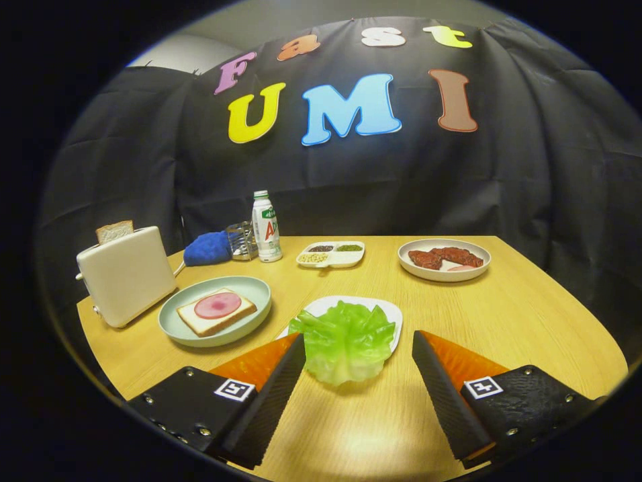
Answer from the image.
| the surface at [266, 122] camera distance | 0.753 m. |
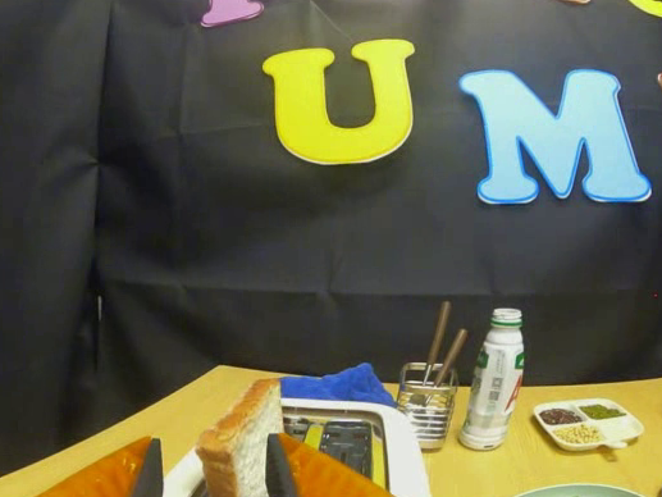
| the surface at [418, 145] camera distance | 0.767 m. |
